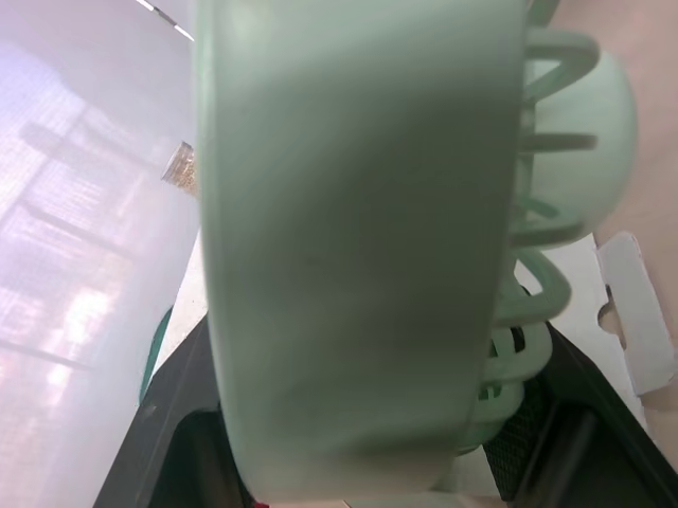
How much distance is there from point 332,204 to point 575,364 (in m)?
0.05

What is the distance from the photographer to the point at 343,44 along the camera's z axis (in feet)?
0.17

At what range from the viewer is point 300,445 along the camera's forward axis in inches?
2.39

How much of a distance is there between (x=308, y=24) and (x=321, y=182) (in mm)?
20

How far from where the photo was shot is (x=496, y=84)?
54mm

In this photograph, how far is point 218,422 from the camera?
62 mm

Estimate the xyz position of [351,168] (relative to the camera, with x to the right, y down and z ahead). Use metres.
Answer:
(0.002, -0.011, 0.053)

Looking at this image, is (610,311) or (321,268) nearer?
(321,268)

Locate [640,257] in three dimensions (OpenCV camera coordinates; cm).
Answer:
(14.3, 0.2, 19.6)

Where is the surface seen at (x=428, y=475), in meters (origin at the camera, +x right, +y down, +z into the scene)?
(0.014, 0.035, 0.065)

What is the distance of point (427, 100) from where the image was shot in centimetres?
5.3

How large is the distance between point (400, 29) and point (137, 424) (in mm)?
67

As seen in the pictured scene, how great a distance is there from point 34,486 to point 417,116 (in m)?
0.90

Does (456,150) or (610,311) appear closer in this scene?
(456,150)

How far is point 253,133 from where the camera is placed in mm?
52

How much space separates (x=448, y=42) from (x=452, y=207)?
2.1cm

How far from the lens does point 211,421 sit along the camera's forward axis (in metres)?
0.06

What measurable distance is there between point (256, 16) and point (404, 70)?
19 mm

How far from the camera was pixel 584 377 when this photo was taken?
2.58 inches

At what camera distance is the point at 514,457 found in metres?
0.07
